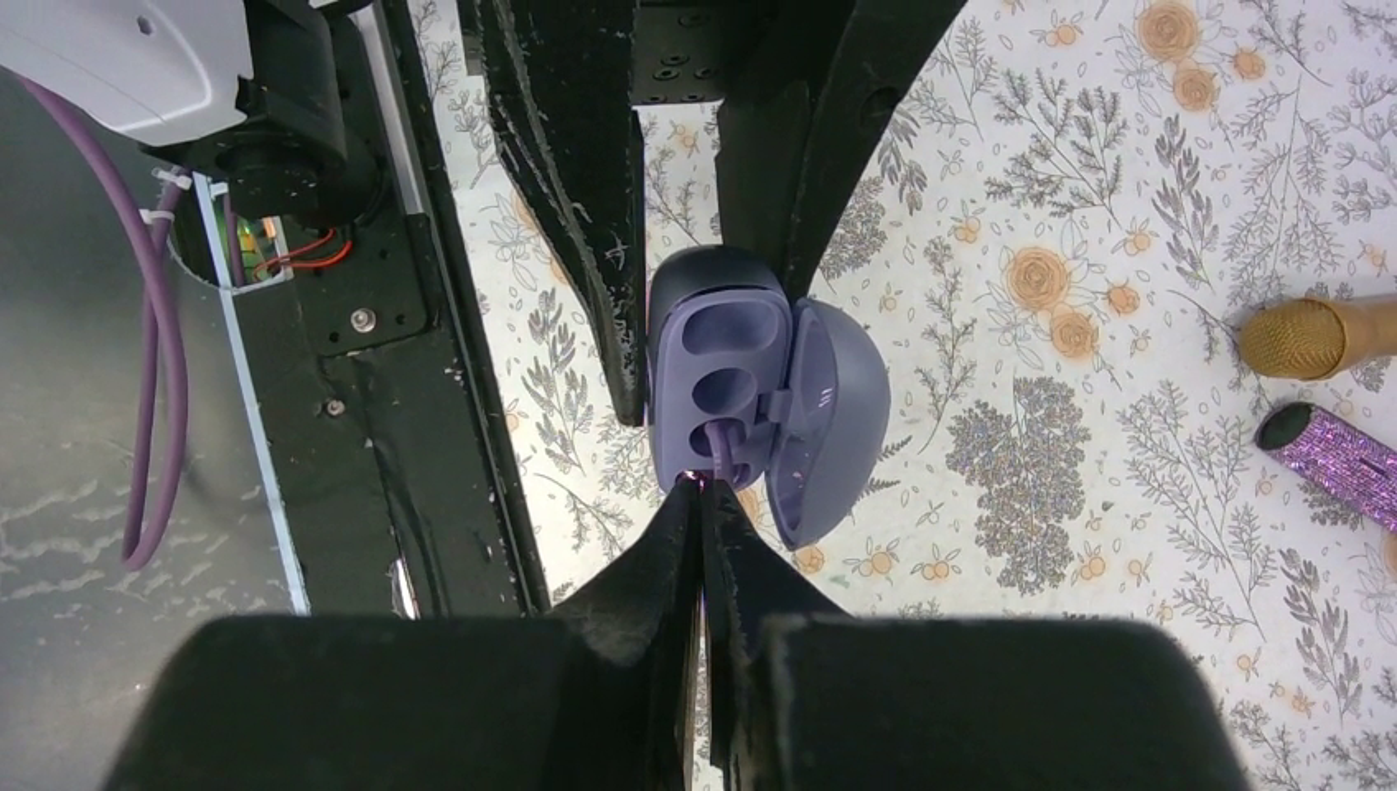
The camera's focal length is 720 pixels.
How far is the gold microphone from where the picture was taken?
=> 39.5 cm
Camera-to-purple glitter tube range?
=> 40.2 cm
